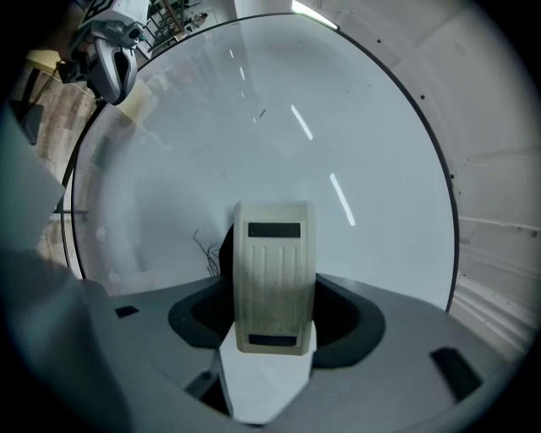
Of point column 202, row 101 and point column 285, row 233, which sits deeper in the scene?
A) point column 202, row 101 B) point column 285, row 233
Answer:
A)
What's the spatial distance between point column 202, row 101 and point column 278, row 211?
A) 117cm B) 55cm
Answer:
B)
Could you estimate how far point column 243, row 287 is from the camera?
A) 9cm B) 5cm
Answer:
A)
